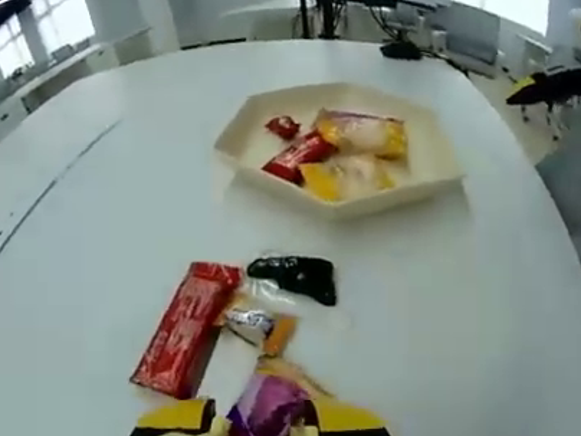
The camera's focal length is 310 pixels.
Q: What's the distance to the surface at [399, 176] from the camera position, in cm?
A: 24 cm
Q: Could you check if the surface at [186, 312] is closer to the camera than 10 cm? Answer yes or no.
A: no
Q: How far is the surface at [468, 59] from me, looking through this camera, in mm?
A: 1984 mm
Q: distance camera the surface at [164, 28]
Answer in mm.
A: 3410 mm
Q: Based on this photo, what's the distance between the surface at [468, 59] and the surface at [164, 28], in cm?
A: 371 cm
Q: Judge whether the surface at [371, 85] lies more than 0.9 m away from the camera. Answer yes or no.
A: no
